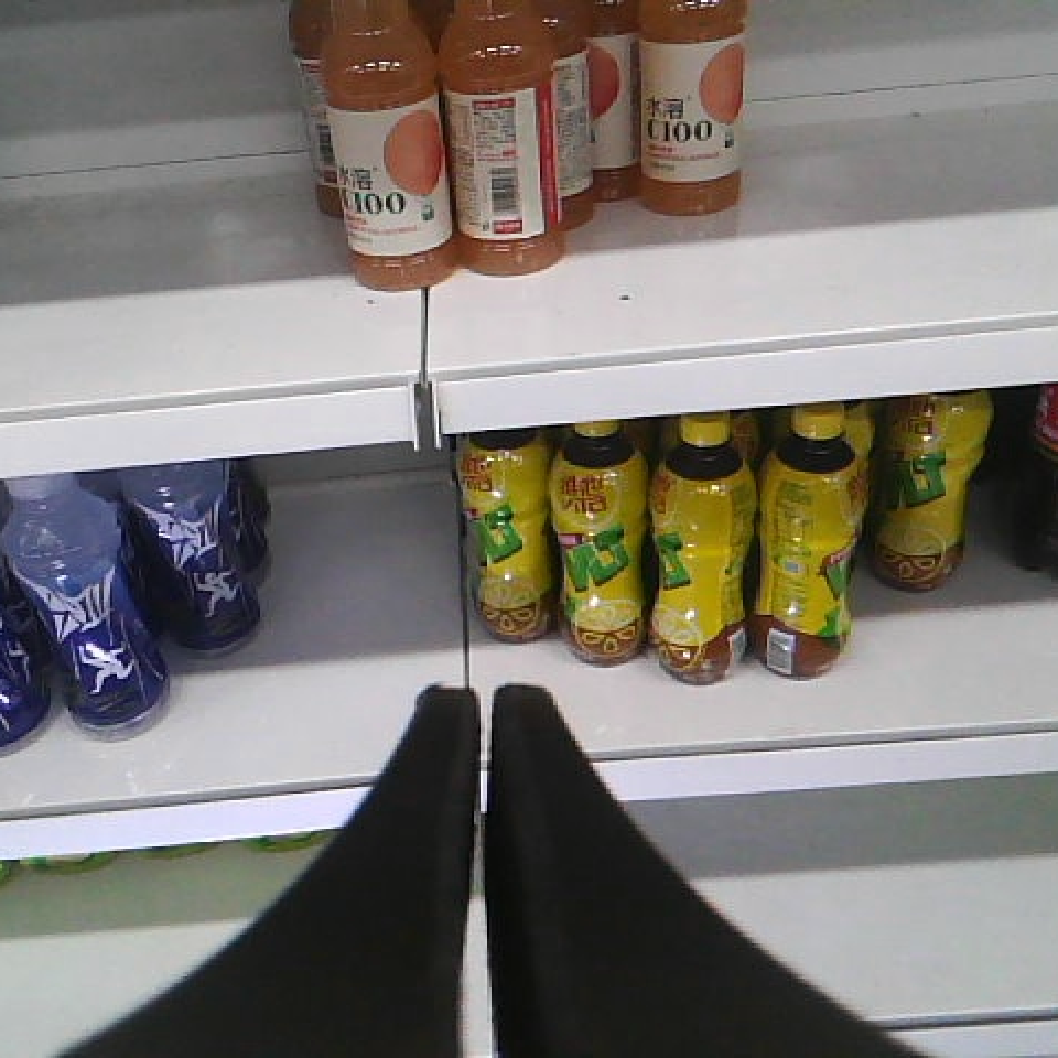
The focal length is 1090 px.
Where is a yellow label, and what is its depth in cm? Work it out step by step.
Location: (812, 512)
Opposite edges: (762, 540), (854, 550)
Size in the image = sqrt((854 - 762)^2 + (550 - 540)^2) = 93 px
True size: about 5.7 cm
Depth = focal length * true size / size in the image = 1090 * 5.7 / 93 = 66.8 cm
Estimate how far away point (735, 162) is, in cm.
69.0
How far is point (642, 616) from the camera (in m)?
0.775
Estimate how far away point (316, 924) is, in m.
0.073
